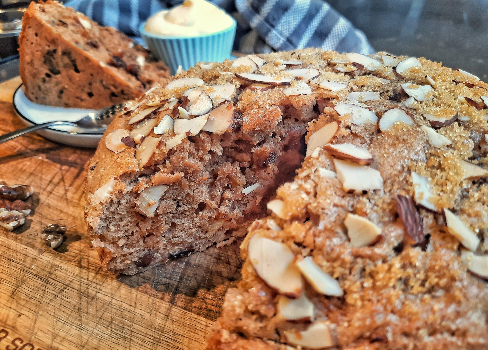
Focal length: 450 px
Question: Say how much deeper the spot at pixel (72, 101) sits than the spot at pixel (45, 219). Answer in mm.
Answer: 64

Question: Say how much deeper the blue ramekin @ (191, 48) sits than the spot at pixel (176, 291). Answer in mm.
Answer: 113

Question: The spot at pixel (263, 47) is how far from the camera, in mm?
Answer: 373

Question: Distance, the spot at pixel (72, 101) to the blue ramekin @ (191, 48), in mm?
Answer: 90

